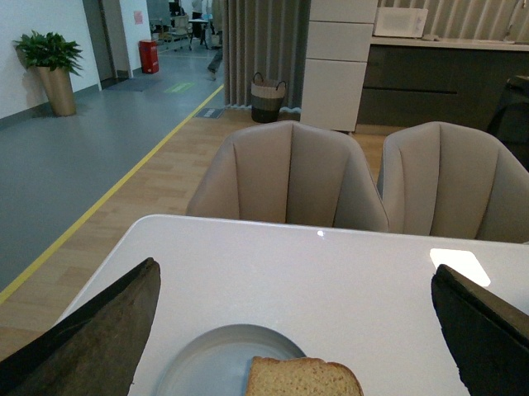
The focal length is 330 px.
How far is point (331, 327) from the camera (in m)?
0.509
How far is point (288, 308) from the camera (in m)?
0.541
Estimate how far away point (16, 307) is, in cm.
140.8
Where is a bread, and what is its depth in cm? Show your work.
Position in the image: (303, 380)
Edges: (248, 376), (355, 376)
Apparent size = 355 - 248 = 107 px
Actual size ≈ 13.1 cm
Distance = focal length × actual size / apparent size = 330 × 13.1 / 107 = 40.4 cm
